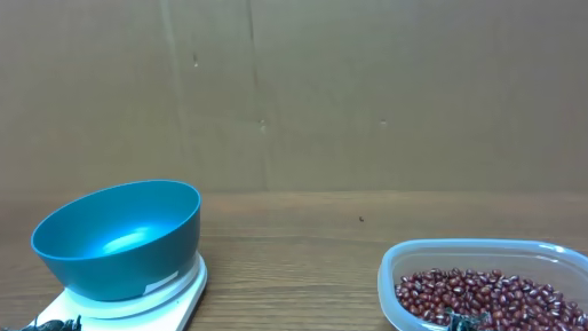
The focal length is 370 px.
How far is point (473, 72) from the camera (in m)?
0.507
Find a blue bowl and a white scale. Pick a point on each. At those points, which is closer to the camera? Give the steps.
Blue bowl: pixel (118, 221), depth ≈ 44.6 cm
White scale: pixel (135, 326), depth ≈ 34.1 cm
Comparison: 34.1 < 44.6
Closer: white scale
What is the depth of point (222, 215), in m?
0.584
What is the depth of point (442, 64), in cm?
51.2
